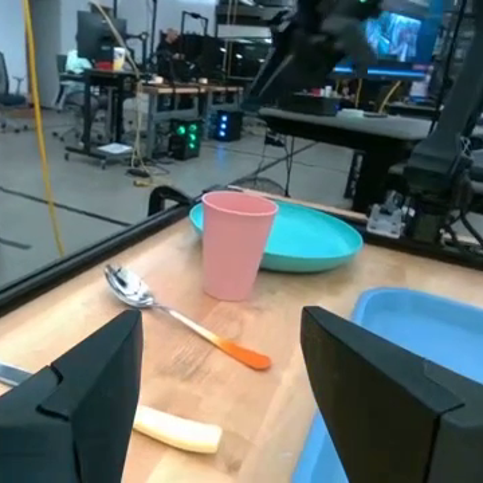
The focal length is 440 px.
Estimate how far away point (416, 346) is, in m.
0.442
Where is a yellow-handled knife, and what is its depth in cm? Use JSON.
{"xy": [193, 436], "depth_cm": 29.2}
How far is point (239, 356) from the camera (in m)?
0.392
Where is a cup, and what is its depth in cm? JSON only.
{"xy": [242, 252], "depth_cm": 46.2}
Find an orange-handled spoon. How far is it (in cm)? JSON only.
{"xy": [128, 286], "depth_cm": 45.7}
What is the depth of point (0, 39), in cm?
462.6
